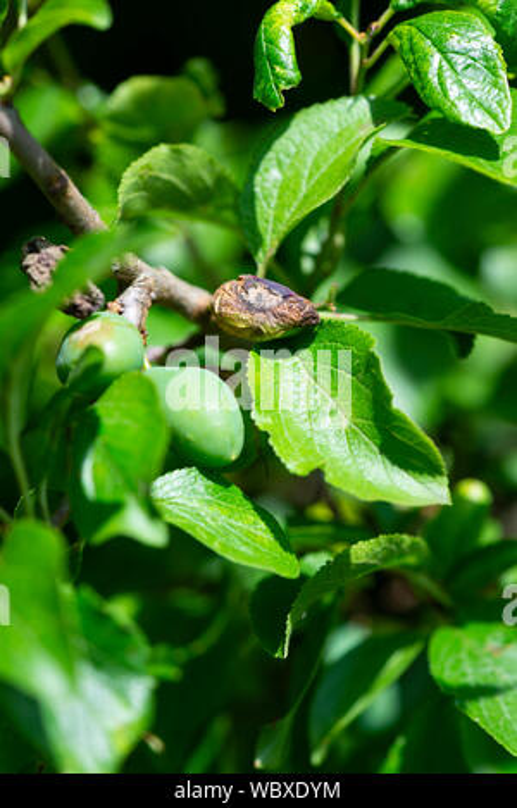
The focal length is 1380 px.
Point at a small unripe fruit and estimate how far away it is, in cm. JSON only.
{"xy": [200, 416], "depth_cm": 29.2}
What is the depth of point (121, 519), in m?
0.259
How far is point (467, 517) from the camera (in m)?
0.395
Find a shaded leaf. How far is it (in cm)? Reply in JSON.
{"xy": [342, 579], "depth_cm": 31.0}
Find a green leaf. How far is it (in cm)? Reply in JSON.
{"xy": [342, 417], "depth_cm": 30.4}
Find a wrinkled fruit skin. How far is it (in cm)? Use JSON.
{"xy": [261, 309], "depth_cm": 30.8}
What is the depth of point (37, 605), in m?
0.244
